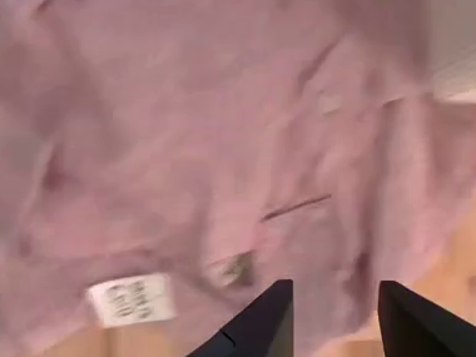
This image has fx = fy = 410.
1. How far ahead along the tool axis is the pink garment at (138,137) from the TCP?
About 13 centimetres
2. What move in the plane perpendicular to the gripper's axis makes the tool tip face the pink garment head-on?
Left by 10 centimetres, up by 2 centimetres
